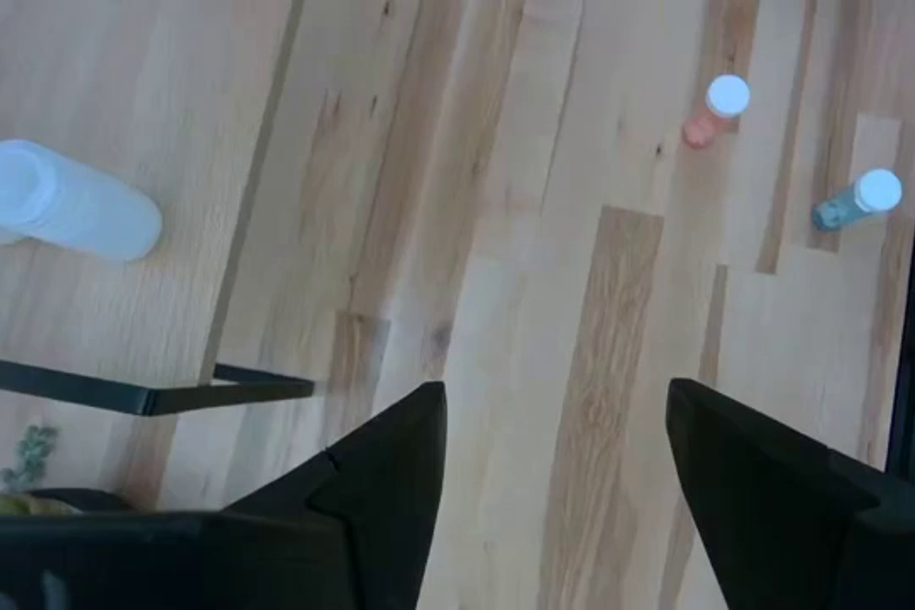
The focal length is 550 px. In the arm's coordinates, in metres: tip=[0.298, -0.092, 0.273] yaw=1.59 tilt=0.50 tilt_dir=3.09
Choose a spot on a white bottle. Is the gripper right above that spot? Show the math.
White bottle: pixel (44, 195)
Where the gripper would land: (507, 396)
Error right in the picture: about -0.168 m
Error up in the picture: about 0.070 m
Picture right, in the arm's axes = (cos(yaw), sin(yaw)) = (cos(1.59), sin(1.59)) = (-0.019, 1.000)
Picture up, in the arm's axes = (-sin(yaw), cos(yaw)) = (-1.000, -0.019)
Move = error right * picture right + error up * picture up = -0.168 * (-0.019, 1.000) + 0.070 * (-1.000, -0.019) = (-0.067, -0.169) m
Goal = tip + move = (0.298, -0.092) + (-0.067, -0.169) = (0.231, -0.261) m
Distance to move = sqrt((-0.067)^2 + (-0.169)^2) = 0.182 m
Lined up (within 0.02 m)? 0.182 >= 0.02, so no
